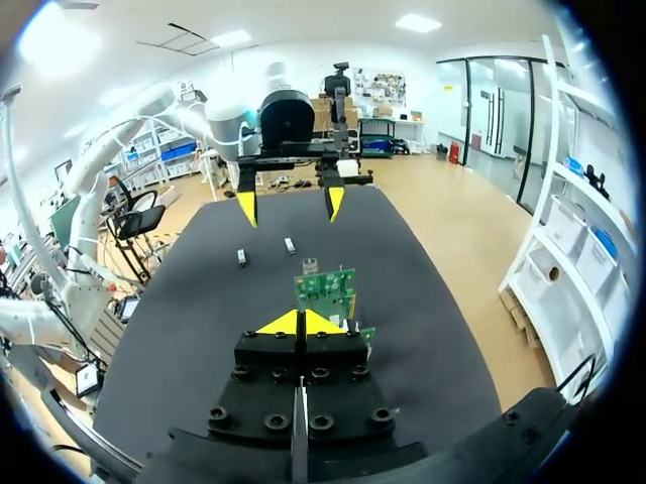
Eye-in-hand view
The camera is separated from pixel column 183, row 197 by 9.6 feet.
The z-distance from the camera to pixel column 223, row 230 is 1.9 feet.
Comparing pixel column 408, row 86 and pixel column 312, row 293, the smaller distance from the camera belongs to pixel column 312, row 293.
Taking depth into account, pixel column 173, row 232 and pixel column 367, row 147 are 11.0 feet apart.
